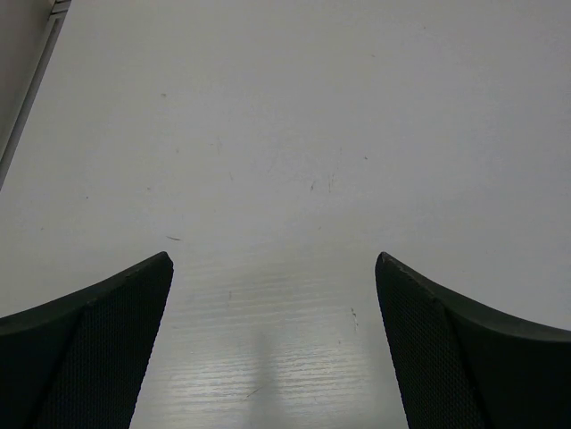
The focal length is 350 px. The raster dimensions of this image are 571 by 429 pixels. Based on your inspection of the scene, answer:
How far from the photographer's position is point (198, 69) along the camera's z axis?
0.361m

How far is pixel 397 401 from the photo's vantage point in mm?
195

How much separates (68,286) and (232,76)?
23.8cm

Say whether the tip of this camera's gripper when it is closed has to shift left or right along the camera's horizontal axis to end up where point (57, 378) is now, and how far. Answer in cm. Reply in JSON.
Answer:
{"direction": "left", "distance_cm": 4.3}

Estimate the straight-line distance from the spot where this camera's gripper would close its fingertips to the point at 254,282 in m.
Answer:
0.097

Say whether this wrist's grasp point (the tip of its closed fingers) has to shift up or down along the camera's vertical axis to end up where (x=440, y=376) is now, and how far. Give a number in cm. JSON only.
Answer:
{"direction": "down", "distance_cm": 2.2}

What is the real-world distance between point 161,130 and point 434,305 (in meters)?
0.301

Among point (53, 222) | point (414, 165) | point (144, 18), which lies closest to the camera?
point (414, 165)

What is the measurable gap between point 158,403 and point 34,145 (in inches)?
11.22

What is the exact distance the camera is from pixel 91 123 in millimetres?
346

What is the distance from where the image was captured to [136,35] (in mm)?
409

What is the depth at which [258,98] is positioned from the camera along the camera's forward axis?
1.073 ft

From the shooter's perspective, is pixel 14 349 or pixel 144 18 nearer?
pixel 14 349

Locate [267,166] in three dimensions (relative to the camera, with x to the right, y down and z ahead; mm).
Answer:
(-15, -42, 287)

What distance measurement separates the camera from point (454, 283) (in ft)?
0.723

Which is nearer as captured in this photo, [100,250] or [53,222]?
[100,250]

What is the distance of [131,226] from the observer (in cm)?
27.9

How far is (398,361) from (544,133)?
0.244 metres

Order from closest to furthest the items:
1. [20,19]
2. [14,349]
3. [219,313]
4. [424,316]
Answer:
[14,349]
[424,316]
[219,313]
[20,19]

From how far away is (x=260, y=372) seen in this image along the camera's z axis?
212mm

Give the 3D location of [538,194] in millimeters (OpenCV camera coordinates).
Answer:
(175, -16, 240)

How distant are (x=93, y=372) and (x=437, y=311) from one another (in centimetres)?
8.8

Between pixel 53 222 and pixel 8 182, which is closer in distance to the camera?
pixel 53 222

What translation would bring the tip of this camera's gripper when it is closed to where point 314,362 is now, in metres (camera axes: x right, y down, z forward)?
(0.024, 0.070, 0.061)

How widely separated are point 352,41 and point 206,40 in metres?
0.159

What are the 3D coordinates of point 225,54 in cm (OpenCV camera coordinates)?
(-6.3, -17.1, 36.6)

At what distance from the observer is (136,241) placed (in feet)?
0.889
